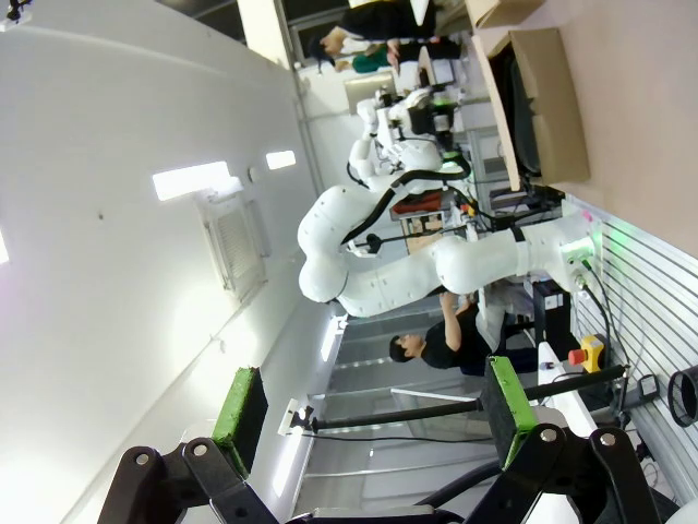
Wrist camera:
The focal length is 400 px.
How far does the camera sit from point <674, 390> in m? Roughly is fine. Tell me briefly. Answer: Around 0.4 m.
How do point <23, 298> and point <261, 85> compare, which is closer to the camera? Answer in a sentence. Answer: That would be point <23, 298>.
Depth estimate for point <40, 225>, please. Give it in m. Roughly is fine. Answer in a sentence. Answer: The depth is 1.3 m.
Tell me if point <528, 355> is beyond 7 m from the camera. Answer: no
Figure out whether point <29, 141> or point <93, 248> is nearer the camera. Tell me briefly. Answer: Closer: point <29, 141>
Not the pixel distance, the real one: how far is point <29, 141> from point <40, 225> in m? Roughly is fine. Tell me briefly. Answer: Around 0.4 m, point to point.
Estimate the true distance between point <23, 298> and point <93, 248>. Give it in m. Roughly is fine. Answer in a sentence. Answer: That's roughly 0.5 m.
